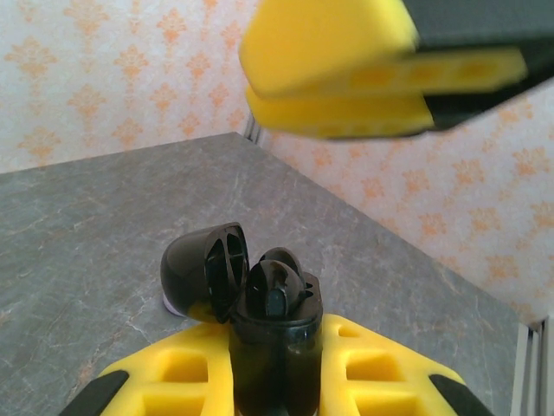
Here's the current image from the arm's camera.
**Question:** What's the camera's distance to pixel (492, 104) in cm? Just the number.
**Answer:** 11.3

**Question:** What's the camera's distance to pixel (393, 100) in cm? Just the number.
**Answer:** 11.6

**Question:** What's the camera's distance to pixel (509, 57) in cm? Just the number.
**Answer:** 6.9

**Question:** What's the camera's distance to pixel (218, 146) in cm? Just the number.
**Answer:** 76.5

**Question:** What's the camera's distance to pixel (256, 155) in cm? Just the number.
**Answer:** 78.5

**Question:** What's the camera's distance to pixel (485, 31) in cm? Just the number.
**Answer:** 6.2

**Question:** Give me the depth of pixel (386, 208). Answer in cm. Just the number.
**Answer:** 73.7

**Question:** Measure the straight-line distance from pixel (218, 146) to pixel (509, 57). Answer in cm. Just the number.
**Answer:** 72.4

